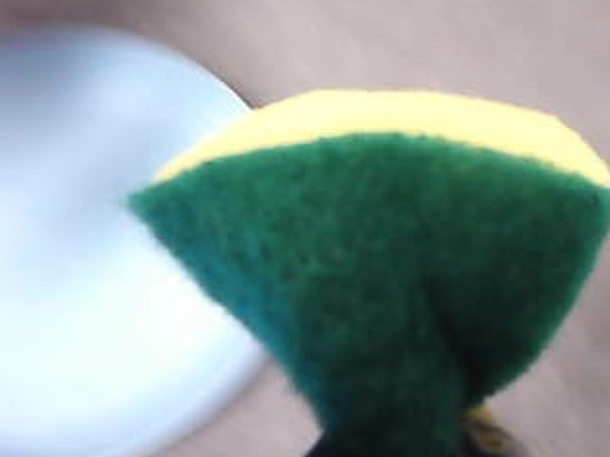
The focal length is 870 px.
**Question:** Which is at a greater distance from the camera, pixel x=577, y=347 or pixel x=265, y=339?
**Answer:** pixel x=577, y=347

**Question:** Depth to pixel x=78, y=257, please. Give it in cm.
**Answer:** 39.2

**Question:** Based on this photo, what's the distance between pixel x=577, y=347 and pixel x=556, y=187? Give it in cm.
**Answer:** 29.9

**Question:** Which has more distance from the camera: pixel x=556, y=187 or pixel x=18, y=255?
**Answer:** pixel x=18, y=255

